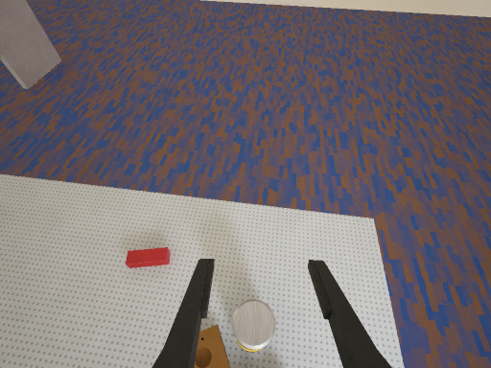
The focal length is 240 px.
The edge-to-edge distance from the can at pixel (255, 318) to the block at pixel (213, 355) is 0.9 inches.
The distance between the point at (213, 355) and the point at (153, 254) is 8.9 inches.
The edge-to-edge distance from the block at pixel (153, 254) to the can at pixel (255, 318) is 7.3 inches.
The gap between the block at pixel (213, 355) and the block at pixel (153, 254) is 5.9 inches.
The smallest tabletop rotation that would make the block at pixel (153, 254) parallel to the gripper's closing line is 6 degrees.
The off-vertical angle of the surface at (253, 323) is 90 degrees.
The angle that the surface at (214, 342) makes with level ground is 0 degrees.
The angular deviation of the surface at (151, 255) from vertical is 90 degrees.
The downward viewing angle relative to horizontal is 53 degrees.
